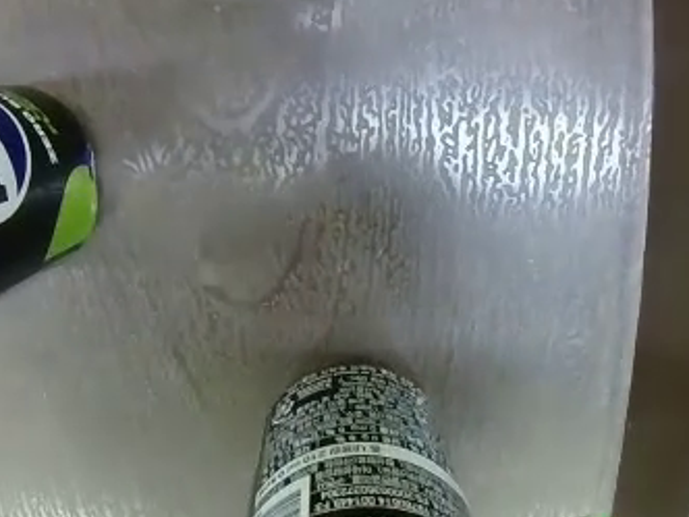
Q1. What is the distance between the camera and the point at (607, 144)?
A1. The camera is 199 mm from the point at (607, 144).

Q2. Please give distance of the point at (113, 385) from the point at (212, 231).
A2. Just about 57 mm.

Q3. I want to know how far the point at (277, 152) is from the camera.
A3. I'd say 200 mm.

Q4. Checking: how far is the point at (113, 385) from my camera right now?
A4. Its depth is about 215 mm.

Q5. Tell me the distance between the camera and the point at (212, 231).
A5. Around 204 mm.

